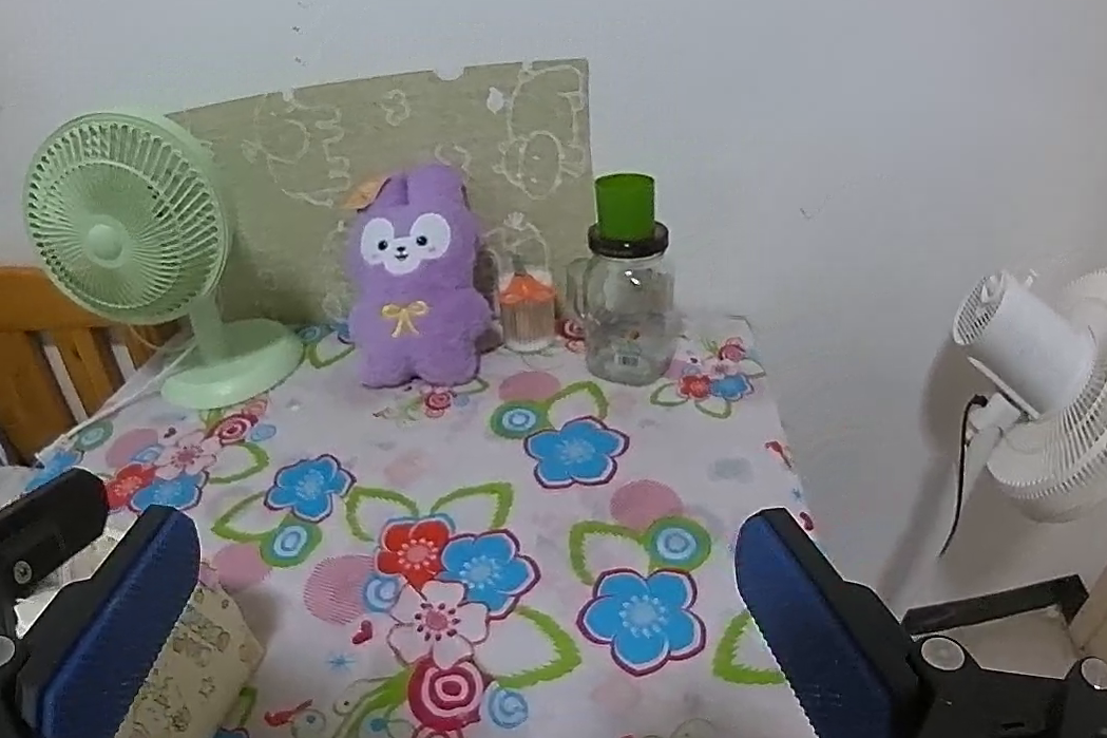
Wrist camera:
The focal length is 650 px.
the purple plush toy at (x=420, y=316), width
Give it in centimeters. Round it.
about 12 cm
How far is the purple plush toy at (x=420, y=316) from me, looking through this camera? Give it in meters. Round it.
about 0.62 m
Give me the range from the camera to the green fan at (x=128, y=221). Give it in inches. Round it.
about 20 in
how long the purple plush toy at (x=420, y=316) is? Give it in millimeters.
about 220 mm
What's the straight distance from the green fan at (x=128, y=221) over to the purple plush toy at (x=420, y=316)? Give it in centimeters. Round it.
about 29 cm
